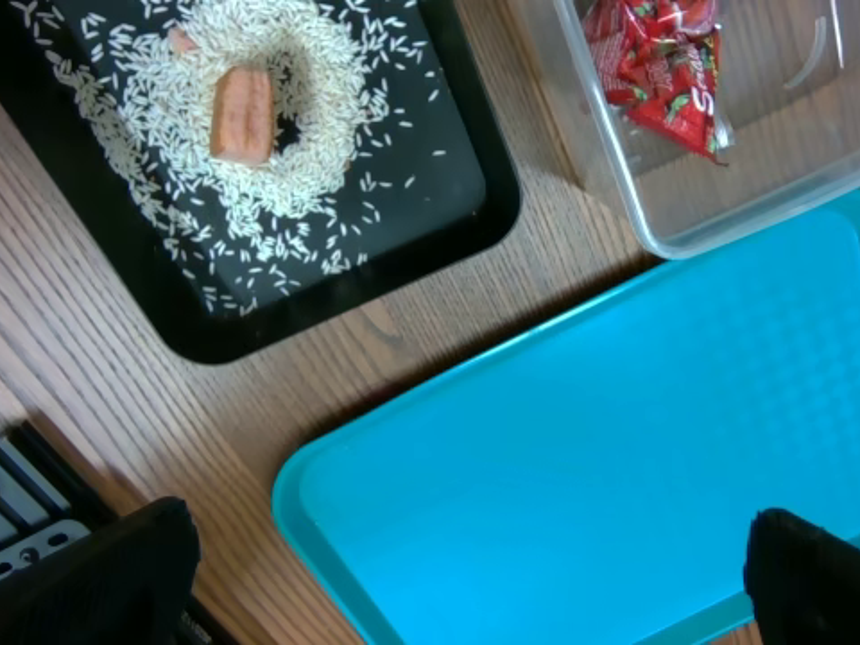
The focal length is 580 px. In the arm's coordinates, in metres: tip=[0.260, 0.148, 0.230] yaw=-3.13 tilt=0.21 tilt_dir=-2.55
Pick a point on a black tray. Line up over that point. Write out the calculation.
Black tray: at (432, 232)
Where the gripper would land: (398, 241)
Error right in the image ~ 0.018 m
Error up in the image ~ 0.005 m
Image right, in the arm's axes = (cos(yaw), sin(yaw)) = (cos(-3.13), sin(-3.13)) = (-1.000, -0.012)
Image up, in the arm's axes = (-sin(yaw), cos(yaw)) = (0.012, -1.000)
Move = error right * image right + error up * image up = 0.018 * (-1.000, -0.012) + 0.005 * (0.012, -1.000) = (-0.018, -0.005) m
Target = tip + move = (0.260, 0.148) + (-0.018, -0.005) = (0.242, 0.143) m
Distance to move = sqrt((-0.018)**2 + (-0.005)**2) = 0.019 m
Lined up before the move (within 0.02 m)? 0.019 < 0.02, so yes
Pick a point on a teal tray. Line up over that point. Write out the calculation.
Teal tray: at (520, 511)
Where the gripper would land: (398, 241)
Error right in the image ~ 0.075 m
Error up in the image ~ -0.185 m
Image right, in the arm's axes = (cos(yaw), sin(yaw)) = (cos(-3.13), sin(-3.13)) = (-1.000, -0.012)
Image up, in the arm's axes = (-sin(yaw), cos(yaw)) = (0.012, -1.000)
Move = error right * image right + error up * image up = 0.075 * (-1.000, -0.012) + (-0.185) * (0.012, -1.000) = (-0.077, 0.184) m
Target = tip + move = (0.260, 0.148) + (-0.077, 0.184) = (0.183, 0.332) m
Distance to move = sqrt((-0.077)**2 + 0.184**2) = 0.199 m
Lined up before the move (within 0.02 m)? 0.199 >= 0.02, so no
